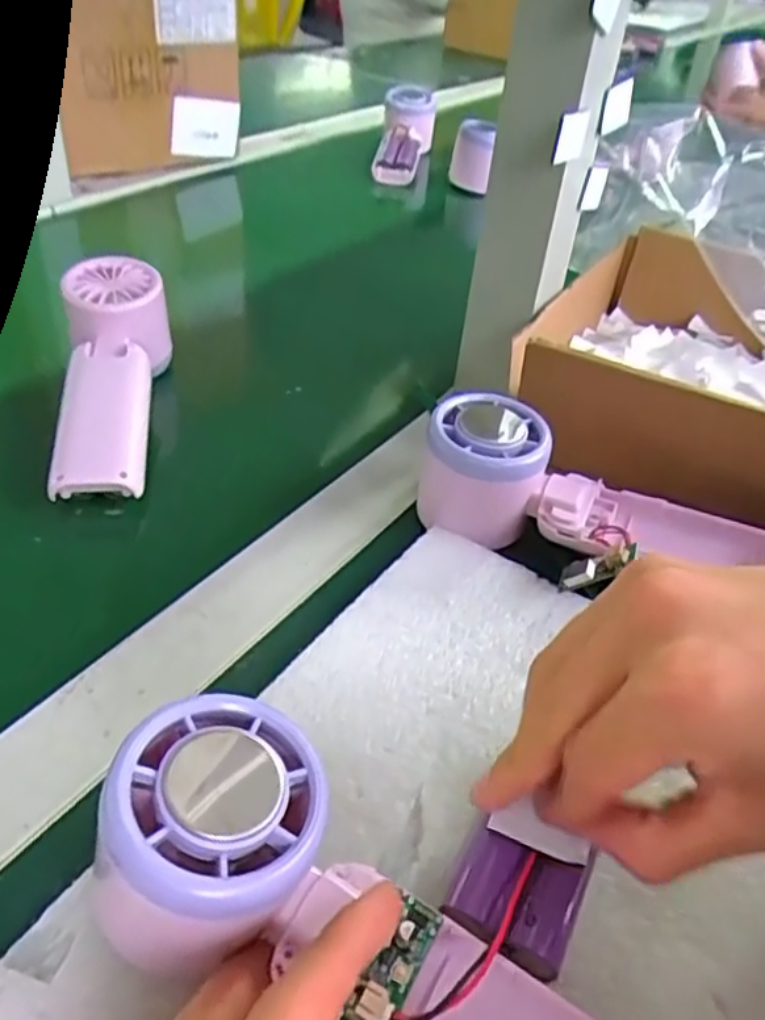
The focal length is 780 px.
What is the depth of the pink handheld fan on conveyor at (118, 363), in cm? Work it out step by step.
Opposite edges: (121, 255), (105, 494)
True span ~ 12.8 cm
Span in pixels = sqrt((121 - 105)**2 + (494 - 255)**2) = 240 px
Distance = focal length * true span / span in pixels = 780 * 12.8 / 240 = 41.6 cm
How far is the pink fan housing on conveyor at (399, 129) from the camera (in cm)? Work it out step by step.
Opposite edges: (415, 85), (395, 187)
True span ~ 11.1 cm
Span in pixels = sqrt((415 - 395)**2 + (187 - 85)**2) = 104 px
Distance = focal length * true span / span in pixels = 780 * 11.1 / 104 = 83.2 cm
